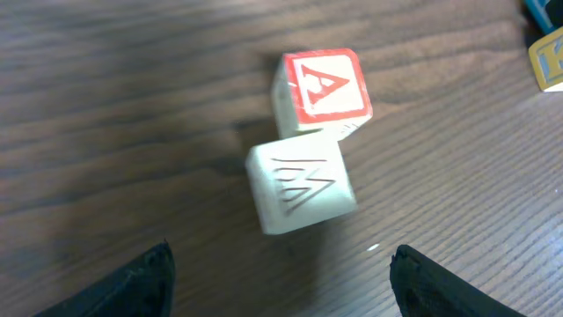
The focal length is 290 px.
Query: In the wrist camera image, what side-to-side and up-down translation aligns the tool tip with the block at <300, 183>? A rough figure will do.
Result: 1 cm to the right, 2 cm up
